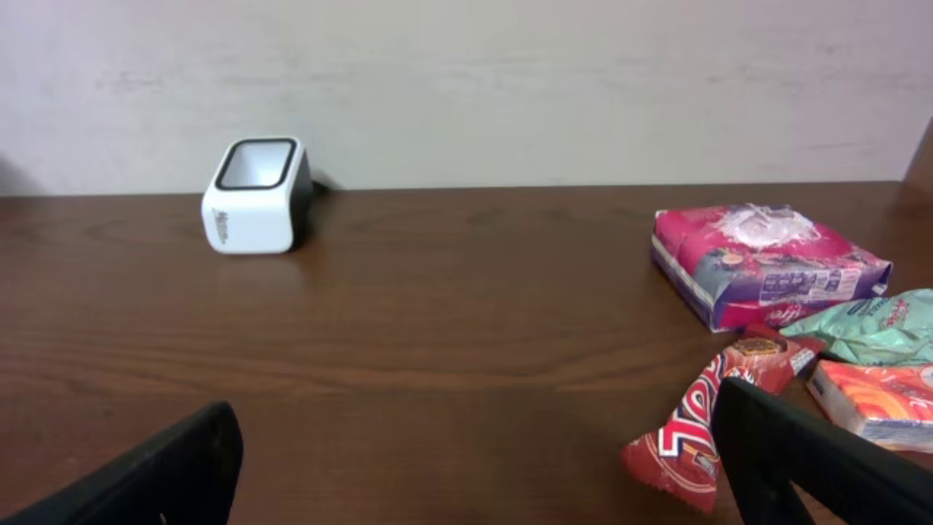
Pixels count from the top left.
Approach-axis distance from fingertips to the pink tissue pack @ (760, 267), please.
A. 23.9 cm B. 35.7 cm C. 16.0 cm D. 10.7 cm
A
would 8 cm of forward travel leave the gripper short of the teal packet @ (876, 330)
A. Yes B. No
A
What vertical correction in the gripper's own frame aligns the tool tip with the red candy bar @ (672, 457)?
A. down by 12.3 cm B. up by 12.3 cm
A
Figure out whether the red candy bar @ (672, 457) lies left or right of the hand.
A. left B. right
B
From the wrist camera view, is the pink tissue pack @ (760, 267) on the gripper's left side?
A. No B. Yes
A
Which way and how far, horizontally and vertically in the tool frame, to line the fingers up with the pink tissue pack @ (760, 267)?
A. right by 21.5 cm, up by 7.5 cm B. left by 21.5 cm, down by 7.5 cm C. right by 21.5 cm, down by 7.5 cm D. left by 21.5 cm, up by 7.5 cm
C
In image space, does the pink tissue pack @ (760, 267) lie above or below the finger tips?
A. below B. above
B
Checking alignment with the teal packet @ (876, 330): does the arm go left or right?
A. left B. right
B
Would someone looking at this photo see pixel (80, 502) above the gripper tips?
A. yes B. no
B
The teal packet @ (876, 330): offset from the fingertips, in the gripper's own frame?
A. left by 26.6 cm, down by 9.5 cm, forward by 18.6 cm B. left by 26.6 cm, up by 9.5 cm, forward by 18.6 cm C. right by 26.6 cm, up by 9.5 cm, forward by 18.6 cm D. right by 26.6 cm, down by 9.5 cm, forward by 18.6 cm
D
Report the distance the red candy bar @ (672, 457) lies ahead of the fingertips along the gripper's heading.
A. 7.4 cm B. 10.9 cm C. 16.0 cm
B
